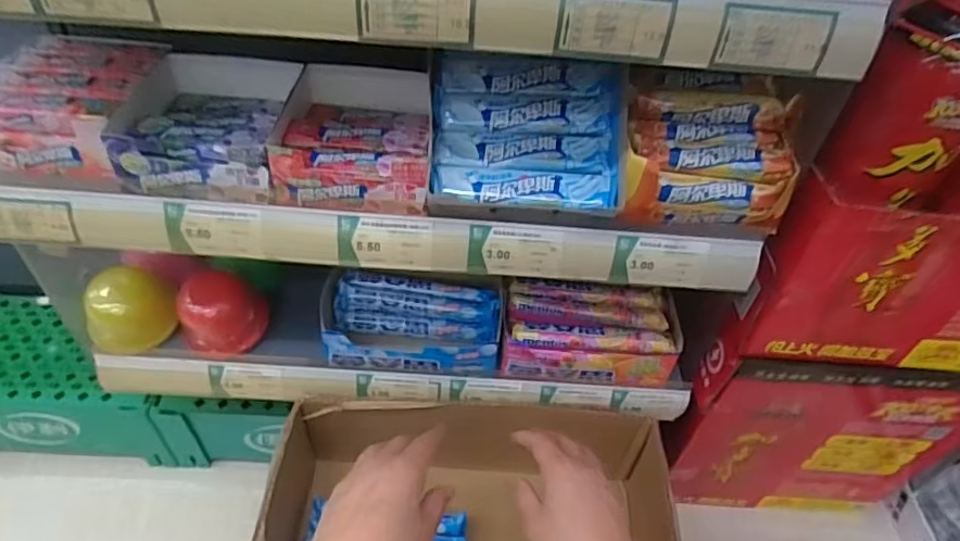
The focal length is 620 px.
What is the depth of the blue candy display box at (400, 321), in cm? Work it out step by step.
Opposite edges: (320, 316), (501, 329)
True size ≈ 18.2 cm
Size in pixels = √((501 - 320)² + (329 - 316)²) = 181 px
Depth = focal length × true size / size in pixels = 620 × 18.2 / 181 = 62.3 cm
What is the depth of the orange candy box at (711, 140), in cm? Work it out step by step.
Opposite edges: (624, 167), (800, 167)
True size ≈ 13.1 cm
Size in pixels = 800 - 624 = 176 px
Depth = focal length × true size / size in pixels = 620 × 13.1 / 176 = 46.1 cm
